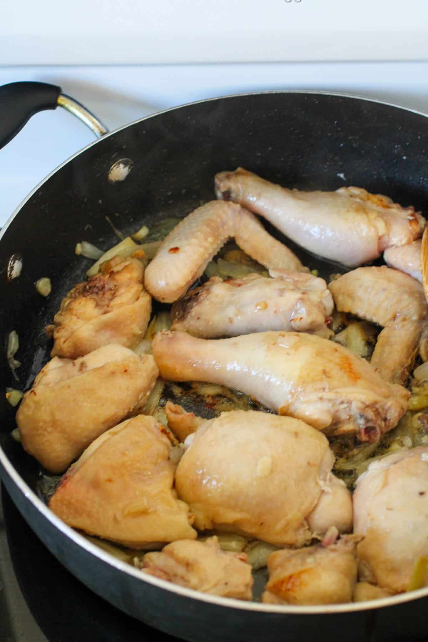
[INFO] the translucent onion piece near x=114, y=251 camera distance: 51.9 cm
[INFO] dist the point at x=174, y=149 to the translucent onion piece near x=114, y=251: 6.5 cm
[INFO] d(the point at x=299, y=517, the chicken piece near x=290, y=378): 6.5 cm
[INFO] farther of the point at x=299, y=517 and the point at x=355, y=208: the point at x=355, y=208
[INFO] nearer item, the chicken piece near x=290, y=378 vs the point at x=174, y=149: the chicken piece near x=290, y=378
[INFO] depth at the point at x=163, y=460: 41.1 cm
